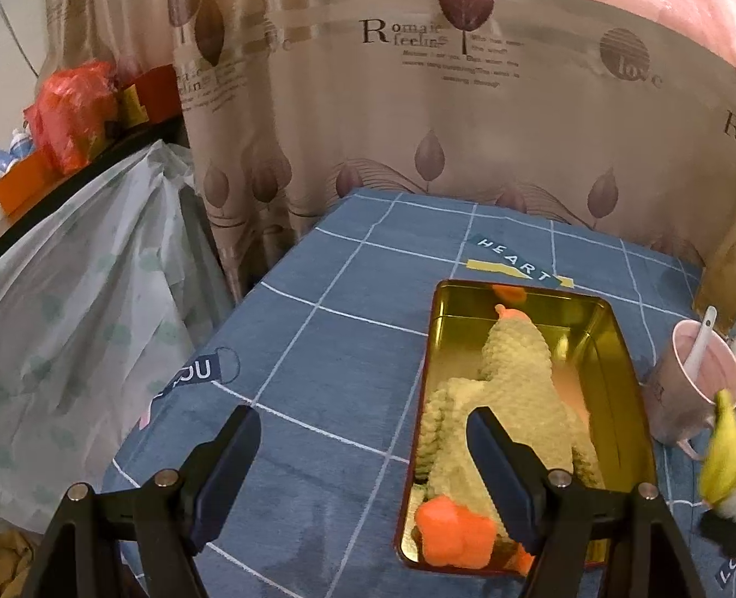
### depth from camera for the point at 288,191
(Unit: centimeters) Format: JSON
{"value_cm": 55.6}

### the depth at the curtain at 423,77 in centimeters? Format: JSON
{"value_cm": 39.8}

### Is the blue cloth at 324,333 nearer to the point the photo was taken from than the gold tin at 624,366? Format: JSON
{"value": false}

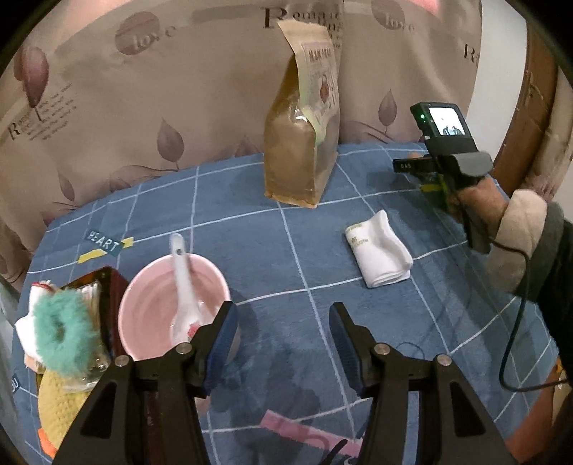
### depth from camera for the tall brown paper bag at 300,142
(Unit: centimeters) Format: JSON
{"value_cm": 22.4}

### the depth at the dark box at 103,283 in centimeters? Format: JSON
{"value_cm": 18.2}

### Is the pink bowl at 153,308 nearer to the point the photo was taken from than the folded white towel at 380,255? Format: JSON
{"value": true}

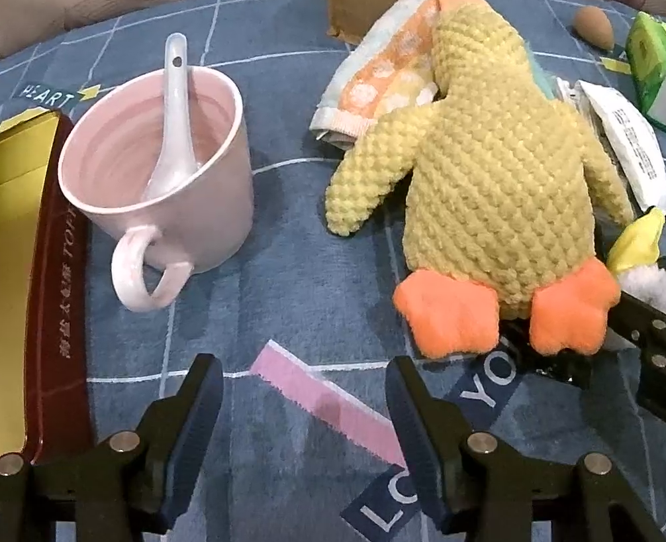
### depth from camera for the orange-and-white towel at 383,75
(Unit: centimeters) Format: JSON
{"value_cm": 21.3}

### the depth at the point at 294,509 in centimeters? Format: JSON
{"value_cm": 15.7}

### Is the pink mug at 213,207 nearer to the point the photo was taken from than the point at 259,277? Format: JSON
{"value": true}

